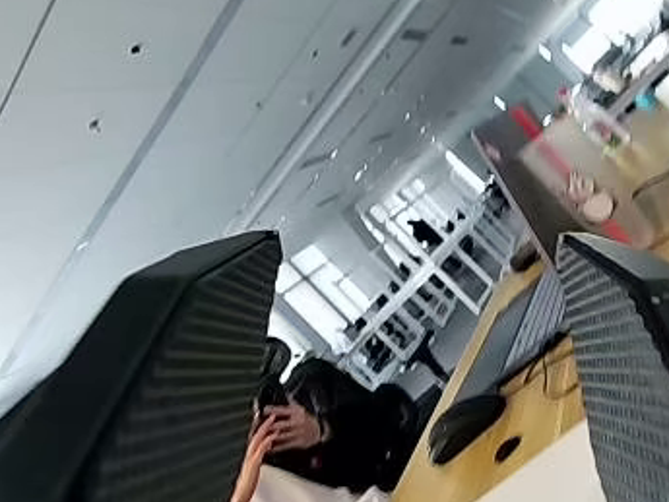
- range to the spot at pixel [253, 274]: 0.09m
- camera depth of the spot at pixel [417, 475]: 0.72m
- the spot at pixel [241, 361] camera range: 0.09m
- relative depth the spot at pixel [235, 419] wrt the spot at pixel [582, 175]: -0.55m
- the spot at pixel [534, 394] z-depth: 0.58m
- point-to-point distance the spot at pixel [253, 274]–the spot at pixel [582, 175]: 0.63m
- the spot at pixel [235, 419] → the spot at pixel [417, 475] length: 0.69m
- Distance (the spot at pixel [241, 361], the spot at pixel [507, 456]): 0.49m
